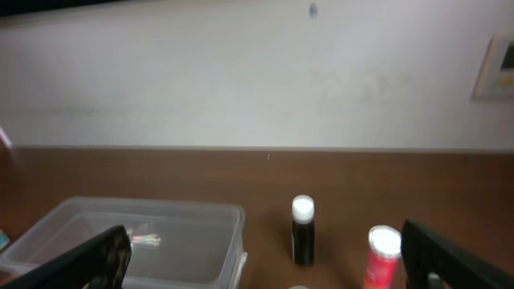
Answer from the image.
Operator: Give the lateral move that would center the gripper on the white cap at (302,201).
Robot: I'd say 0.065 metres right.
Operator: How far away from the viewer does the white cap at (302,201) sit?
Robot: Depth: 0.363 metres.
